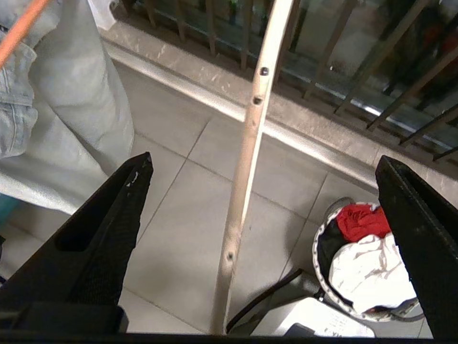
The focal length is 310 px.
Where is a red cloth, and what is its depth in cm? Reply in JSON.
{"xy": [361, 221], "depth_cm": 99.2}
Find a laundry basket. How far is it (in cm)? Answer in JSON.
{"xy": [319, 260], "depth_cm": 99.7}
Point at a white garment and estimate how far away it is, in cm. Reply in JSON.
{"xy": [370, 279], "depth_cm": 90.2}
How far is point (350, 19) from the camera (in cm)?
75.2
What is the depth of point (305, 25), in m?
0.84
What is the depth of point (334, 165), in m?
1.32
